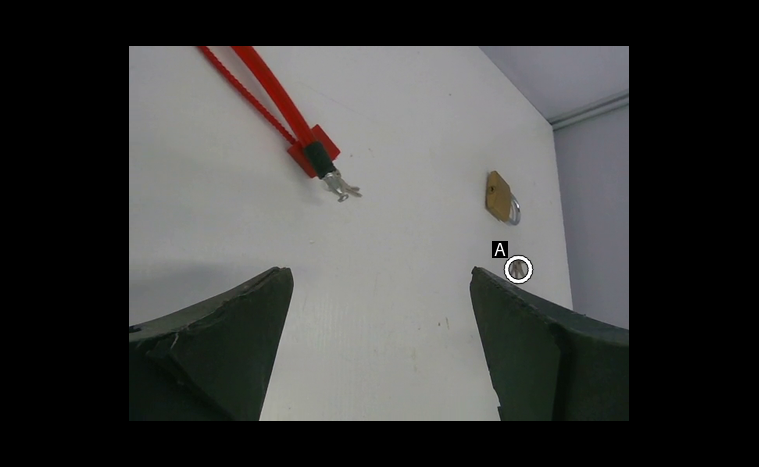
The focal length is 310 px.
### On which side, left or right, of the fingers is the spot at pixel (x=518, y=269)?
right

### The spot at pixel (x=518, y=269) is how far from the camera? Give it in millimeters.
517 mm

